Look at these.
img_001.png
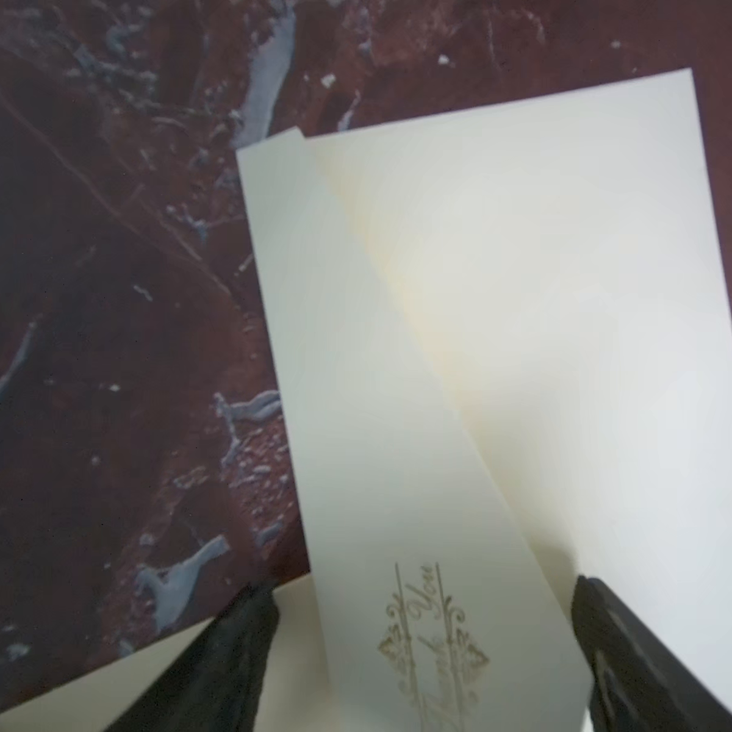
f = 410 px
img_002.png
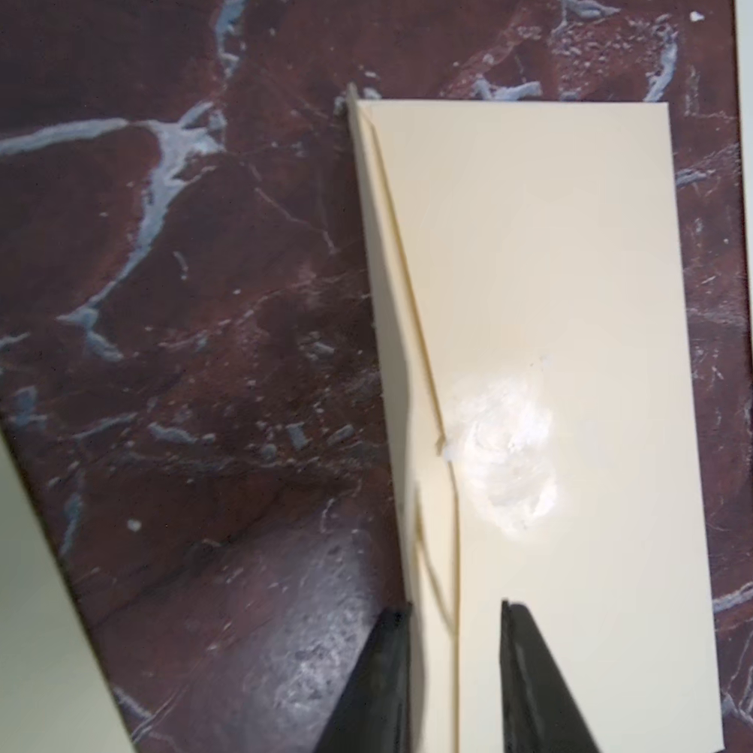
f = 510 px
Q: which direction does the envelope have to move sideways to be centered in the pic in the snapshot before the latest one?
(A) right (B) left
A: (B)
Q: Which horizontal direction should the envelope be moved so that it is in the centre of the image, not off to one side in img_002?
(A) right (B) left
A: (B)
